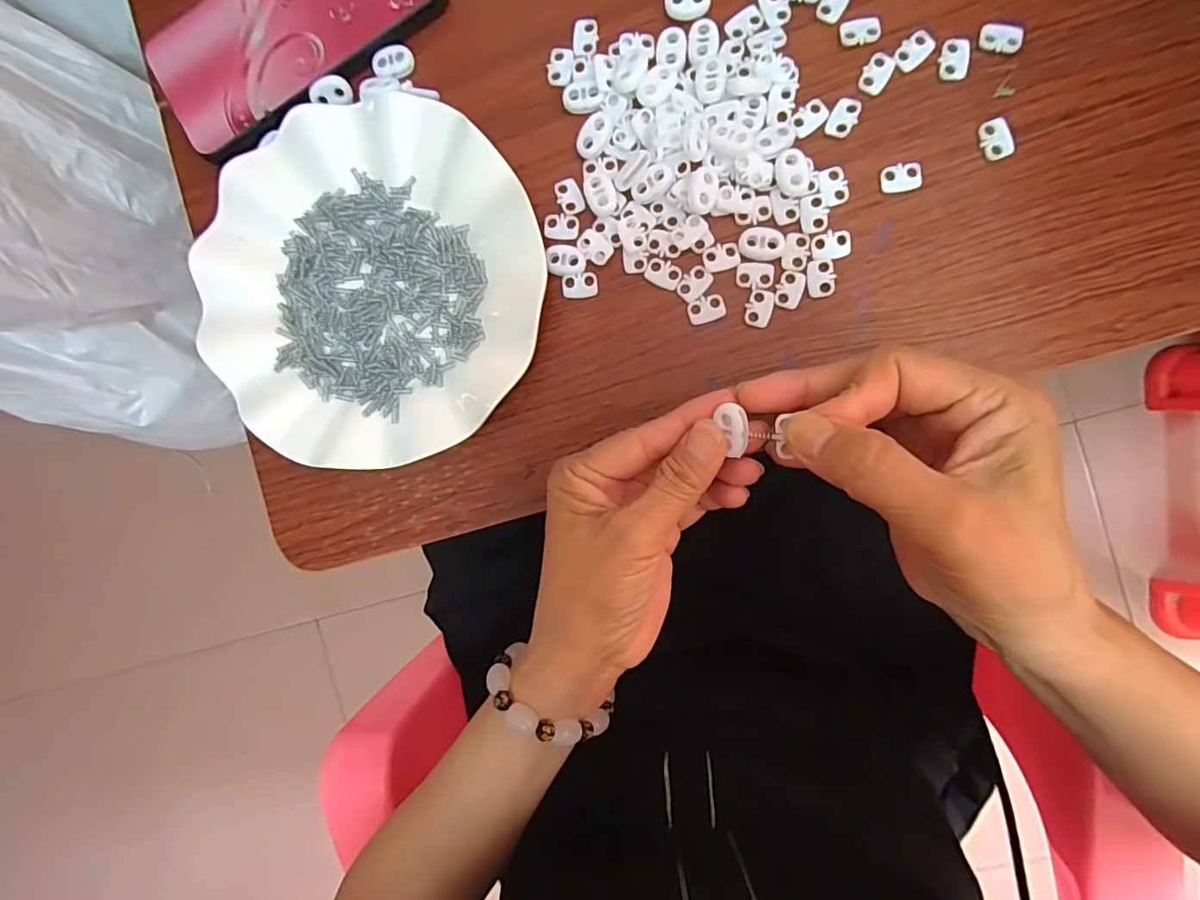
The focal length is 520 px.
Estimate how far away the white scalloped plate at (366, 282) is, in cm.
27.4
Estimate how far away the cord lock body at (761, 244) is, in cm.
26.2
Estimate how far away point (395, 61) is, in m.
0.280
